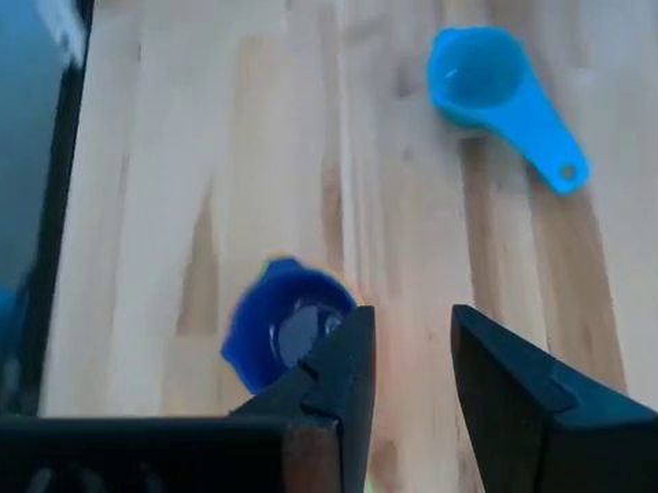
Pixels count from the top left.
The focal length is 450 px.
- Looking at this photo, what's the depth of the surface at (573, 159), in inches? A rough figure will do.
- 11 inches
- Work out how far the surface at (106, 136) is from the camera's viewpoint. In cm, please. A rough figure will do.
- 39 centimetres
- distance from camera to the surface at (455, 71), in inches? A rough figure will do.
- 13 inches
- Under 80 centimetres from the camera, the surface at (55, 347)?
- yes
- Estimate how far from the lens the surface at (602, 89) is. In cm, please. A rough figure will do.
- 30 centimetres
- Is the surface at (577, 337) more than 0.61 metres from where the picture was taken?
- no
